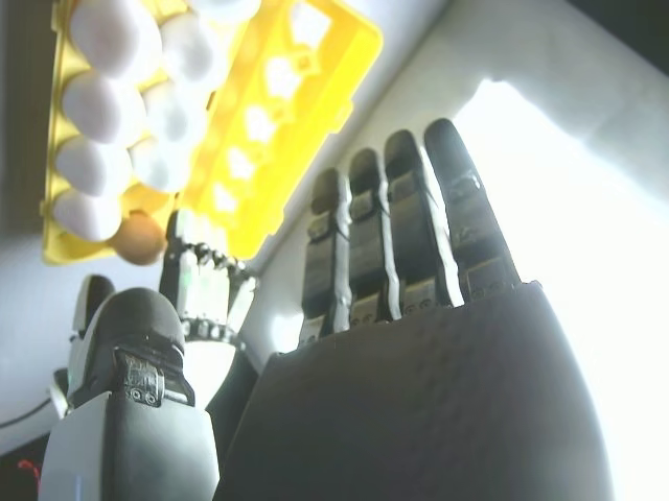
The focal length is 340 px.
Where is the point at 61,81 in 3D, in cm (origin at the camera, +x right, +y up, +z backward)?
(-14.0, 8.7, -15.8)

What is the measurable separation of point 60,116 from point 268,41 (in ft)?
0.430

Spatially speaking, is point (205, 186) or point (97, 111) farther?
point (205, 186)

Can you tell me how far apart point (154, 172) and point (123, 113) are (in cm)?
4.3

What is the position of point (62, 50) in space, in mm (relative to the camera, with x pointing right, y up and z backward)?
(-132, 97, -149)

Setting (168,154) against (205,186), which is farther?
(205,186)

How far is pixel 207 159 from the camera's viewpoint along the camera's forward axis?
28.4cm

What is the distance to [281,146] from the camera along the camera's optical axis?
1.052 ft

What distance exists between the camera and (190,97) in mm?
194

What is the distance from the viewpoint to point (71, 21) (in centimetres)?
14.2

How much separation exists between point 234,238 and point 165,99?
195mm

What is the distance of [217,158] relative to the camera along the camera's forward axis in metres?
0.287

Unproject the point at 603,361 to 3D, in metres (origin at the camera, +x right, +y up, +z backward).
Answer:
(0.332, -0.129, -0.461)

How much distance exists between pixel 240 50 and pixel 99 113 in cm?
11.2

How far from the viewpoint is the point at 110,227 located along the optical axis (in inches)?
8.38

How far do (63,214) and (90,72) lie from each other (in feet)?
0.278

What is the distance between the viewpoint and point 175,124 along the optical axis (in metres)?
0.194

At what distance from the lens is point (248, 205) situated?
35.5 centimetres

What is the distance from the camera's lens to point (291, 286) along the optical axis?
64.2 centimetres

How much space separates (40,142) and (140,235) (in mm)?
76
